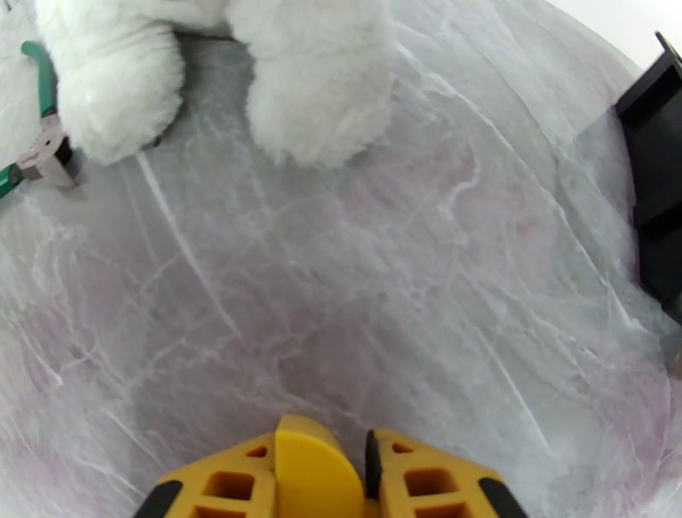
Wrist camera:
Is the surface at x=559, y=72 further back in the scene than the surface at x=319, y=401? yes
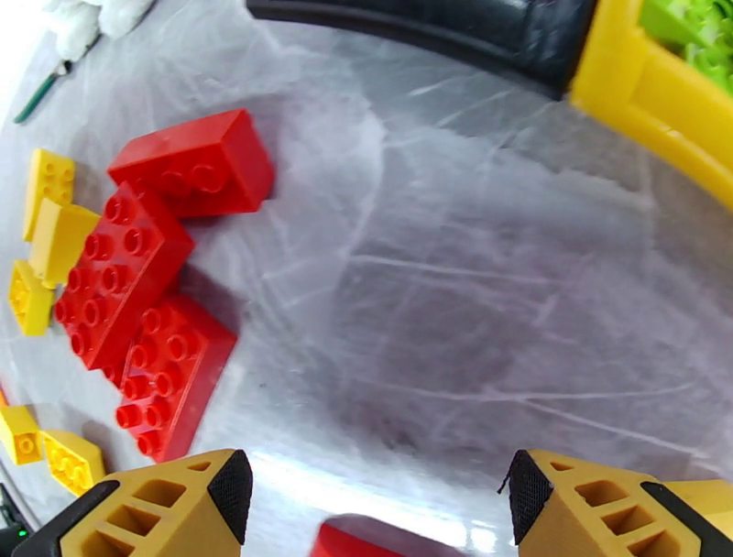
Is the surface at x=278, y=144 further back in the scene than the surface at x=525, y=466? yes
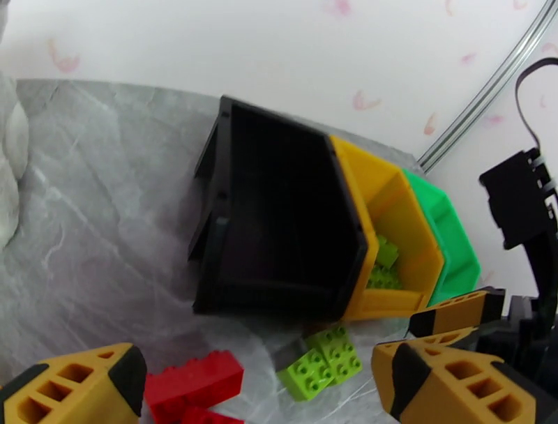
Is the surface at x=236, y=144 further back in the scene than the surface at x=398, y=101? no
